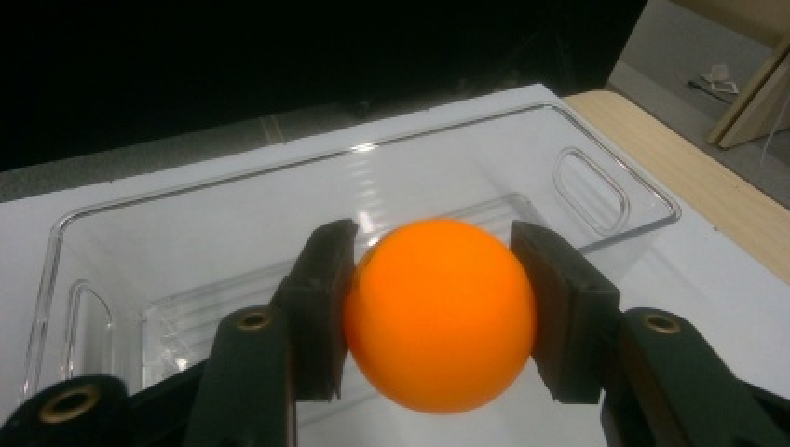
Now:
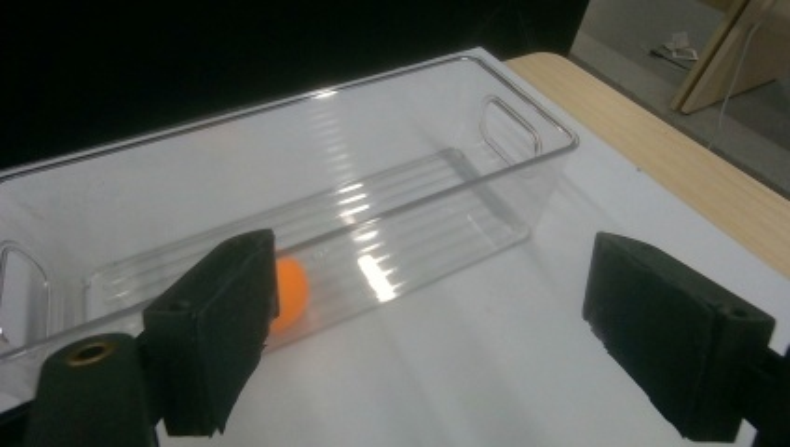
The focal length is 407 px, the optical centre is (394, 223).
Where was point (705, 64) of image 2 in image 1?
[748, 99]
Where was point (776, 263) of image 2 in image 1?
out of view
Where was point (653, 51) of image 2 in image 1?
[690, 82]
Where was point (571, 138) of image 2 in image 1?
[671, 209]
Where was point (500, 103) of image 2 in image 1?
[582, 156]
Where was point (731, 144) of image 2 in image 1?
[771, 183]
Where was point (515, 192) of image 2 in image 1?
[605, 260]
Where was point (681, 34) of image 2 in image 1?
[720, 66]
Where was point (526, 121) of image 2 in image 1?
[613, 180]
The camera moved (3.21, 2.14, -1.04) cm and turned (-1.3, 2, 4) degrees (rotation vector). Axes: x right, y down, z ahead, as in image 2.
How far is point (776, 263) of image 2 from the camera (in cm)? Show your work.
In image 1: out of view, so can't triangulate
Depth ≈ 26.6 cm
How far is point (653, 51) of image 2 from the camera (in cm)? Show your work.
In image 1: (690, 82)
Lens distortion: small
Corrected for the turn = (690, 82) rotated by (1.3, -2, -4) degrees = (661, 56)
Disparity in x = 661 - 653 = 8 px, too small to triangulate
Depth ≈ 177.3 cm
